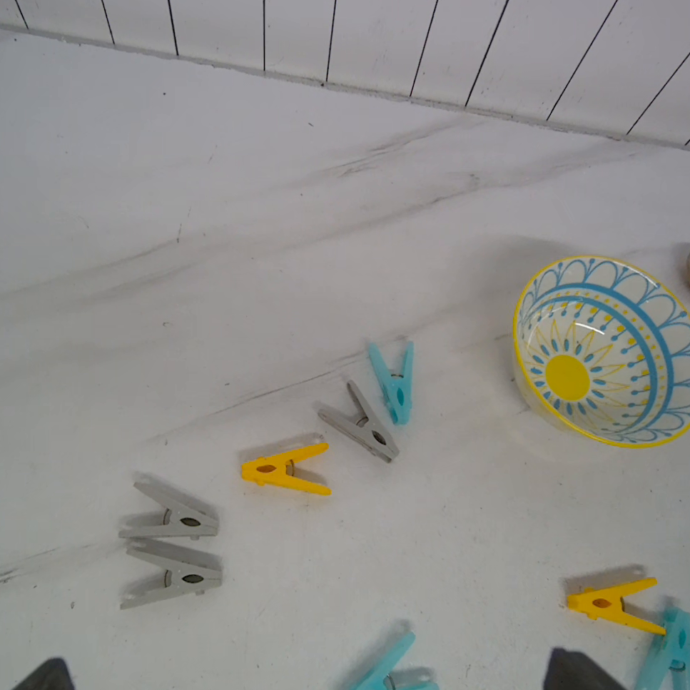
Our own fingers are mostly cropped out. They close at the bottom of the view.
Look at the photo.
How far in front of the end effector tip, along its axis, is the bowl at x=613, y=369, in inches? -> Ignoring sideways offset, the bowl at x=613, y=369 is ahead of the fingertips along the tool axis by 9.6 inches.
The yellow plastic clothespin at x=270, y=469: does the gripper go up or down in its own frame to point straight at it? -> For pointing at the yellow plastic clothespin at x=270, y=469, the required vertical shift in gripper coordinates is down.
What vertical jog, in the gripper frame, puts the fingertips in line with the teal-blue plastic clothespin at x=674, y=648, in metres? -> The TCP, moving up or down in the tool frame to center on the teal-blue plastic clothespin at x=674, y=648, needs to go 0.160 metres down.
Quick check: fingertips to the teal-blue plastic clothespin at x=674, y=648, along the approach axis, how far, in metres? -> The along-axis distance from the fingertips to the teal-blue plastic clothespin at x=674, y=648 works out to 0.128 metres.
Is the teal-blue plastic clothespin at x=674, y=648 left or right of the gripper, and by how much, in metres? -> The lateral offset of the teal-blue plastic clothespin at x=674, y=648 from the gripper fingertips is 0.220 metres right.
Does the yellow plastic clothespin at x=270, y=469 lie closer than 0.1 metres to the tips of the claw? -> No
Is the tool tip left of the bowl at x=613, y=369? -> Yes
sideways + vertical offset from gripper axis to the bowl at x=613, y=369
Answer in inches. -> To line the gripper up with the bowl at x=613, y=369 in its own frame, it should move 8.6 inches right and 1.7 inches down.
